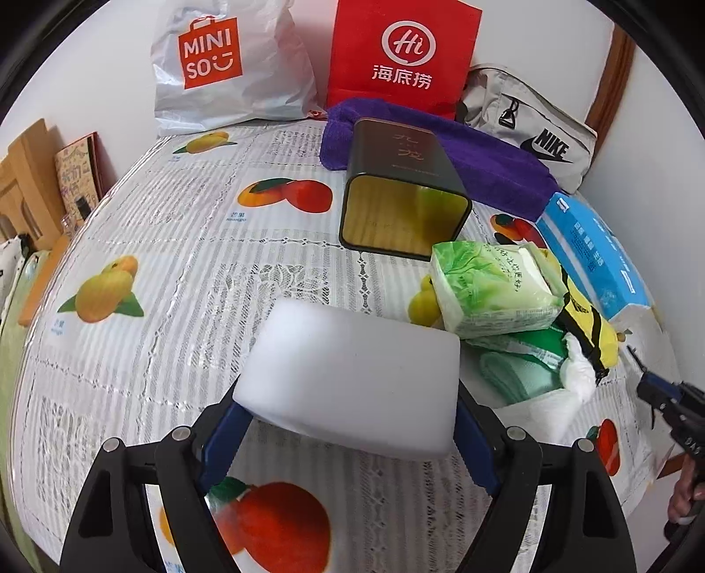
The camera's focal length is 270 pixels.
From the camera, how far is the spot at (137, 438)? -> 9.6 centimetres
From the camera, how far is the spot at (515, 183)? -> 23.9 centimetres
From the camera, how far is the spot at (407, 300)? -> 17.1 centimetres
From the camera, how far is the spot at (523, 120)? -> 32.2 centimetres
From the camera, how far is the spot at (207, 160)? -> 24.5 centimetres
